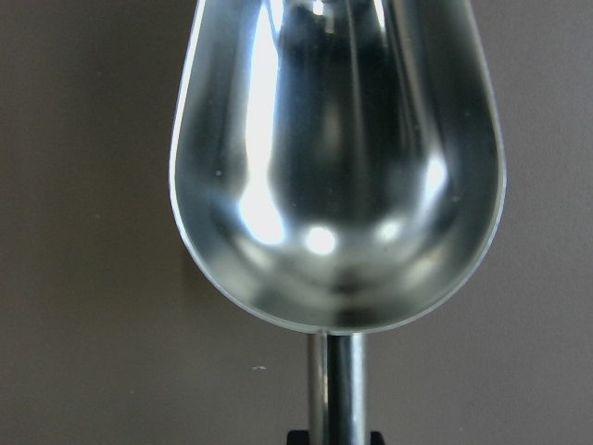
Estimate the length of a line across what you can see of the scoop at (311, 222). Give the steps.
Real span: about 11.5 cm
Opposite edges: (177, 222), (498, 222)
Span in pixels = 498 - 177 = 321 px
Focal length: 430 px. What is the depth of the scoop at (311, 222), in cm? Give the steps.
Depth = focal length * real span / span in pixels = 430 * 11.5 / 321 = 15.4 cm
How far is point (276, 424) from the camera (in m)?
0.197
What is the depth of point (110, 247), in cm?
18.8
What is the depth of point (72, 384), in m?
0.196
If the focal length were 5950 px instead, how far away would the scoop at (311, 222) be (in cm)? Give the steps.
Depth = focal length * real span / span in pixels = 5950 * 11.5 / 321 = 213.2 cm
